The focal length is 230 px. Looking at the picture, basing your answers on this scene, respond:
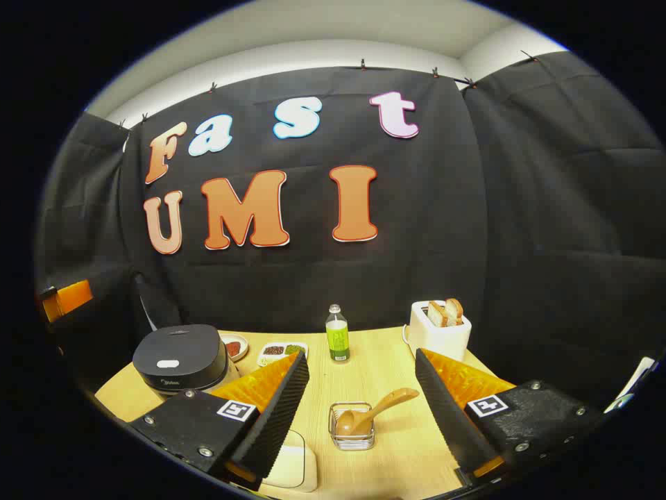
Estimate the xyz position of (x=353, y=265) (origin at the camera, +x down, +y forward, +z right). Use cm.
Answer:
(6.2, 77.6, 7.1)

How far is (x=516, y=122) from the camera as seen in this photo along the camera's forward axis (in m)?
0.481

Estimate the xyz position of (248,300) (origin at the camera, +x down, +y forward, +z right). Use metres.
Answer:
(0.221, 0.816, -0.341)

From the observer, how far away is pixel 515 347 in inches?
21.14

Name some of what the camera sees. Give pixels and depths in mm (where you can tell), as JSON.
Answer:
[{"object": "green bottle", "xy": [337, 335], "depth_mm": 523}, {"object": "white container", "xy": [289, 462]}, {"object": "small wire chopstick holder", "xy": [354, 444]}, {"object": "white toaster", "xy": [436, 333], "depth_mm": 404}, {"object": "cooker", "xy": [181, 357]}, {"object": "wooden spoon", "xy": [376, 412], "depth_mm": 230}]

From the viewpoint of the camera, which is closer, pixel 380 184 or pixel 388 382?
pixel 388 382

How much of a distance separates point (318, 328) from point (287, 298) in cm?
18.1

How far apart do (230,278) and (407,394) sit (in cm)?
77.8

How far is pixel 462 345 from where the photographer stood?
39.5 centimetres

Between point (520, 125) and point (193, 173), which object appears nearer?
point (520, 125)

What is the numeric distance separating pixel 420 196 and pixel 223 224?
2.441 ft

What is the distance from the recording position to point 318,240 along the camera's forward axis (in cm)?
76.8

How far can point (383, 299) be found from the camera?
0.790 metres

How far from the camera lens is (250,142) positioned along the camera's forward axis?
0.721 m

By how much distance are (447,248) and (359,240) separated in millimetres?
335

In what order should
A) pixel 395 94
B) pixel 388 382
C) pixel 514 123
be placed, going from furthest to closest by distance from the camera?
pixel 395 94, pixel 514 123, pixel 388 382

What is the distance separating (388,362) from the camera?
50.8cm

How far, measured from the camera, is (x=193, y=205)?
77.0 cm
